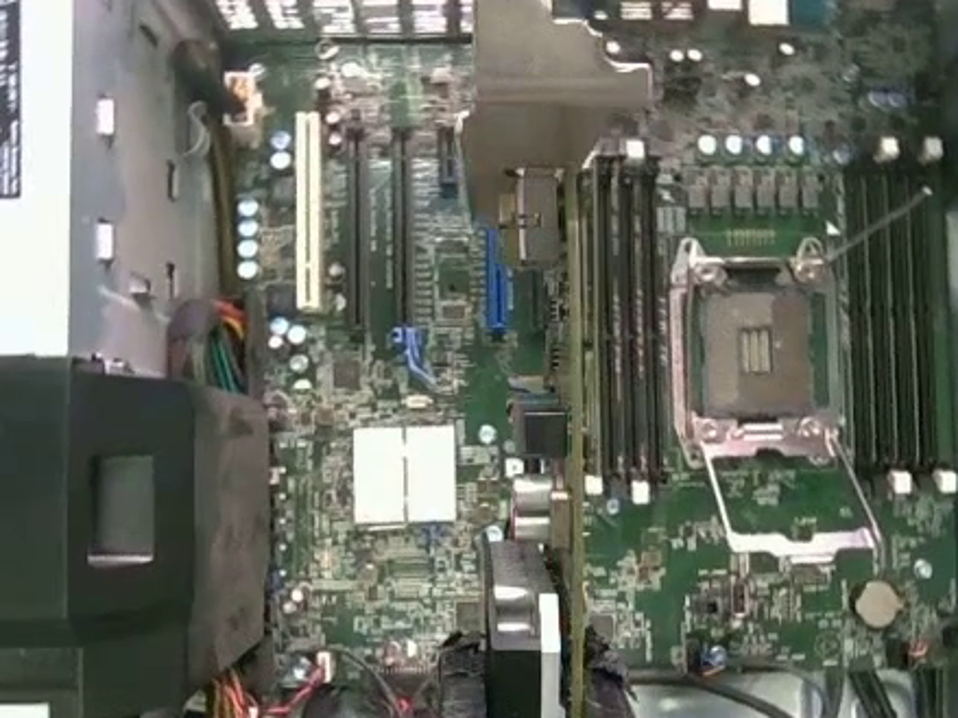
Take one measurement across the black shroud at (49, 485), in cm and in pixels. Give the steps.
Physical size ≈ 9.4 cm
Opposite edges: (42, 700), (54, 358)
Size in pixels = √((54 - 42)² + (700 - 358)²) = 342 px
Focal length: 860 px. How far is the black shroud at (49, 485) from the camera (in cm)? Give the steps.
Depth = focal length × physical size / size in pixels = 860 × 9.4 / 342 = 23.6 cm
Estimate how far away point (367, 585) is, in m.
0.376
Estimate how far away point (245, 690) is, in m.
0.330
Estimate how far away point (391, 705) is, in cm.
36.5
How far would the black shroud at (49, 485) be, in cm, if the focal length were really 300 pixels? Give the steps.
Depth = focal length × physical size / size in pixels = 300 × 9.4 / 342 = 8.2 cm
